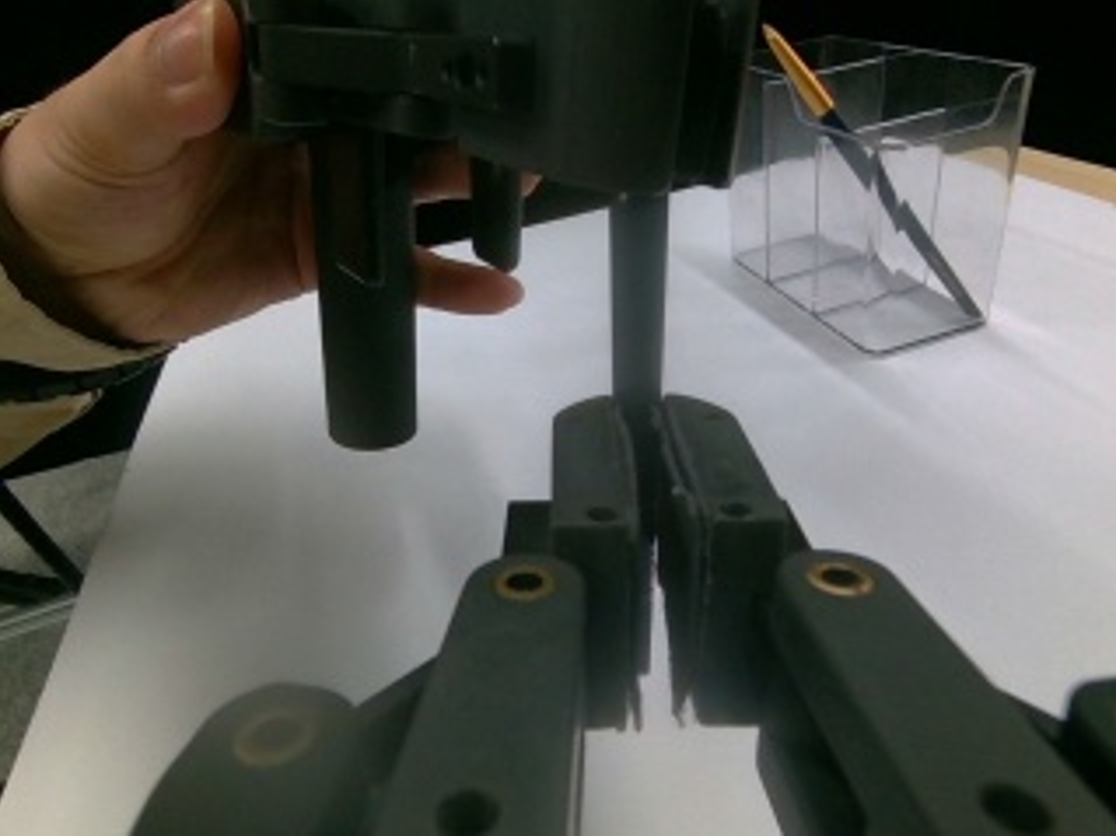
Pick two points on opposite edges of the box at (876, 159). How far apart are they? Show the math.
Actual size ~ 12.6 cm
Opposite edges: (850, 338), (893, 48)
Size in pixels = sqrt((893 - 850)**2 + (338 - 48)**2) = 293 px
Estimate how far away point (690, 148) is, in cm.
9.1
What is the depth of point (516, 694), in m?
0.055
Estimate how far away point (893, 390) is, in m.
0.287
